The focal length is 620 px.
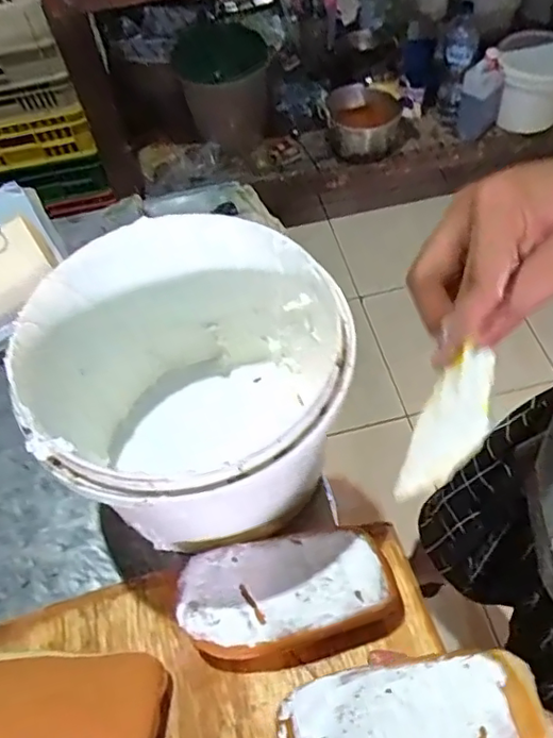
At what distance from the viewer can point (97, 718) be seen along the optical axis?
392mm

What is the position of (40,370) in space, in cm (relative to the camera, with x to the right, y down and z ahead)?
(-16.4, 0.1, 43.5)

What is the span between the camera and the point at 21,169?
68.54 inches

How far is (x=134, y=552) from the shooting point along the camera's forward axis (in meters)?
0.502

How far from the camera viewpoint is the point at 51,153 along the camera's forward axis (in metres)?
1.720

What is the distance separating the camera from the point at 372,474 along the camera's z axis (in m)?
1.430

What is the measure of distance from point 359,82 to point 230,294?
1437 millimetres

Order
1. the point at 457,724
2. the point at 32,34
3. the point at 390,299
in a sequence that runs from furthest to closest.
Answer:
the point at 390,299 > the point at 32,34 > the point at 457,724

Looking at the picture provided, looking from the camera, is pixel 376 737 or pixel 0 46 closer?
pixel 376 737

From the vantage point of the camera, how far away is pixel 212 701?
1.392 ft

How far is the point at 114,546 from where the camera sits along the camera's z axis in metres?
0.511

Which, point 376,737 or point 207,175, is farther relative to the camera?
point 207,175

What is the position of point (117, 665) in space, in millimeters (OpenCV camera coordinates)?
(-109, 203, 416)

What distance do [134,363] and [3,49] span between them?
4.238 feet

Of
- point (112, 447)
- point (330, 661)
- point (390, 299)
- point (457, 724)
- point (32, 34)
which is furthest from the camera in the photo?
point (390, 299)

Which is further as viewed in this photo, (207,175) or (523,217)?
(207,175)

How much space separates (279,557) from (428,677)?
0.493 ft

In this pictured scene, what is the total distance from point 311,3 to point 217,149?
1.939 ft

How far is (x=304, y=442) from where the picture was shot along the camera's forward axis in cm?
37.4

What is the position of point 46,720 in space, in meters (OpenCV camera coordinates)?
(-0.147, 0.225, 0.387)

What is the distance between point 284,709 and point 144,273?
1.076 feet

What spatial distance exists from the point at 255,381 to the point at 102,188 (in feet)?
4.618

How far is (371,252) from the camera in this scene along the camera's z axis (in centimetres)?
173.2
